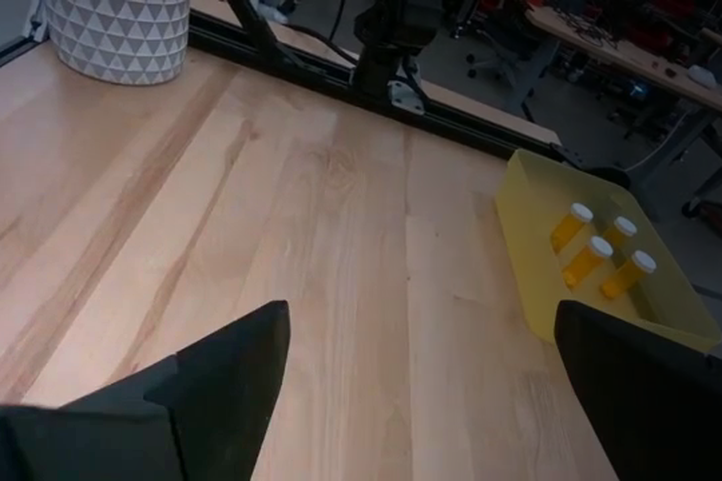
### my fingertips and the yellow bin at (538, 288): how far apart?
Approximately 34.7 centimetres

